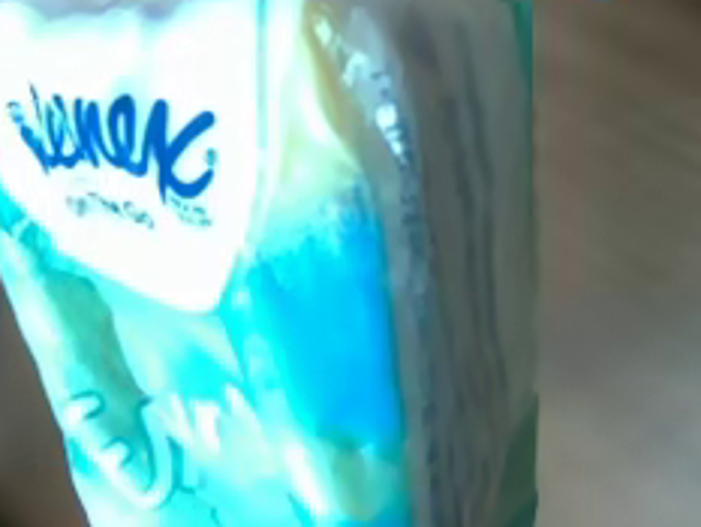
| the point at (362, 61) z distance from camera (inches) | 3 |
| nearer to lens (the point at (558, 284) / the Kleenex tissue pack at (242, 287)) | Kleenex tissue pack at (242, 287) |
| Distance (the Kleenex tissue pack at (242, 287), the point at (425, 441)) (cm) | 2 |
